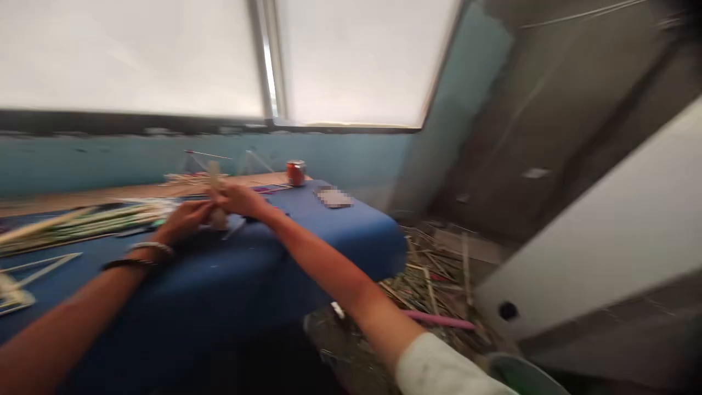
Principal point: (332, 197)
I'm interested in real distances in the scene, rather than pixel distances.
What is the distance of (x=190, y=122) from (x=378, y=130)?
0.893 m

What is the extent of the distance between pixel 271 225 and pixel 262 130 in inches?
24.22

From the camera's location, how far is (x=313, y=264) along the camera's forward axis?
0.277m

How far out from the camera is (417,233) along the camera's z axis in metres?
1.295

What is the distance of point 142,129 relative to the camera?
23.24 inches

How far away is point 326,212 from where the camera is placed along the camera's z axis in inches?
17.10

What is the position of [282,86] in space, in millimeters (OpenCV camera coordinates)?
(-192, -561, 662)

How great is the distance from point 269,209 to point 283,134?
60.1 cm

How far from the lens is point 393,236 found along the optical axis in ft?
1.285

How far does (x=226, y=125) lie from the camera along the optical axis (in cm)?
64.0

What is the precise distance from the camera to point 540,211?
1412mm

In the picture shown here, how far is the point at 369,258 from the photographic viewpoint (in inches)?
14.12

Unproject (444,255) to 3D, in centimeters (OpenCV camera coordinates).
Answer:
(83.7, 57.2, 130.4)

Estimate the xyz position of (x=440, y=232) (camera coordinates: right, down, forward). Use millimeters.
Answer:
(914, 393, 1483)

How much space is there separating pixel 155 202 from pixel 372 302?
54.2 cm

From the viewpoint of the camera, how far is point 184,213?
0.314 meters

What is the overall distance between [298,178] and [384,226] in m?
0.356
